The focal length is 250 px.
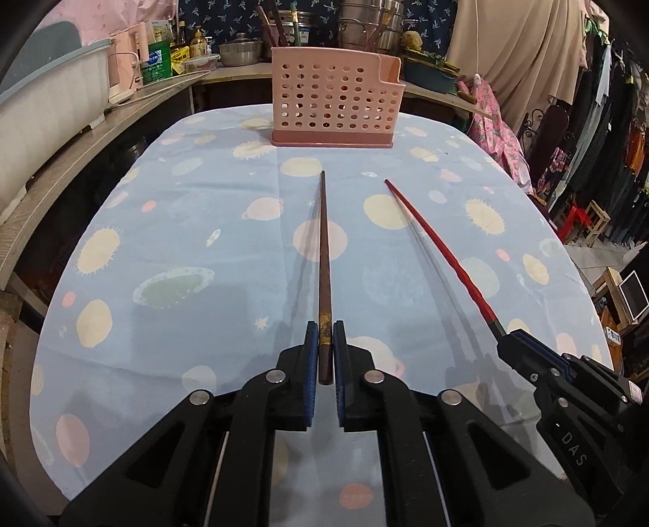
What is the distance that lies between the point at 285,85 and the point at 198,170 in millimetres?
157

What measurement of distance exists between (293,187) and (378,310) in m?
0.159

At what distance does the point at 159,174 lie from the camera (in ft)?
0.881

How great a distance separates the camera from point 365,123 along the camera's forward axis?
1.029ft

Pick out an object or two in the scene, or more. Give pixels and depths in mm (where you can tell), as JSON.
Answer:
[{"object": "white tub", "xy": [44, 101]}, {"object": "wooden shelf", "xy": [61, 161]}, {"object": "brown chopstick", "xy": [324, 247]}, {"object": "red chopstick", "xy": [438, 243], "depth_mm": 217}, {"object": "pink perforated utensil basket", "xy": [334, 103], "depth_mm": 283}, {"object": "blue planet-print cloth", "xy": [194, 226], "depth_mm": 213}]

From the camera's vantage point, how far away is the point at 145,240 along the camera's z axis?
198mm

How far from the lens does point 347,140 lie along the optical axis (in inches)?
13.02

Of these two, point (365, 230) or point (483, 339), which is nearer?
point (483, 339)

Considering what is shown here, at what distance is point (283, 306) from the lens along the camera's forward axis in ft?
0.568

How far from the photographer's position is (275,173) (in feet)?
0.900

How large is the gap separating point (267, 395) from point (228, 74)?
90.1cm

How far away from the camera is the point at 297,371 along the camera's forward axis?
0.282 ft

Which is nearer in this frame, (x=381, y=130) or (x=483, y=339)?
(x=483, y=339)

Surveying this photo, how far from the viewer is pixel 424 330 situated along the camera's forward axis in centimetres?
16.9

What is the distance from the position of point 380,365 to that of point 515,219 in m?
0.292

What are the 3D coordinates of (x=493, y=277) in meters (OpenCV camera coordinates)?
(0.165, 0.015, 0.205)

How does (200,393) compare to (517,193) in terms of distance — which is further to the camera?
(517,193)

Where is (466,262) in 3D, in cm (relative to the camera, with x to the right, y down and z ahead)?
(13.6, 0.0, 21.4)
